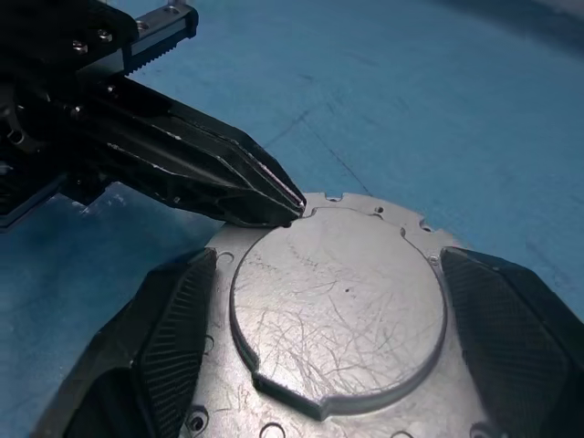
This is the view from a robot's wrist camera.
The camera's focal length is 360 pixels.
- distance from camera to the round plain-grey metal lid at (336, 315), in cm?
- 9.0 cm
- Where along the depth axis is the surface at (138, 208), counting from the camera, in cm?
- 16.5 cm
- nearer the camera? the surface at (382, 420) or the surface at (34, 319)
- The surface at (382, 420)
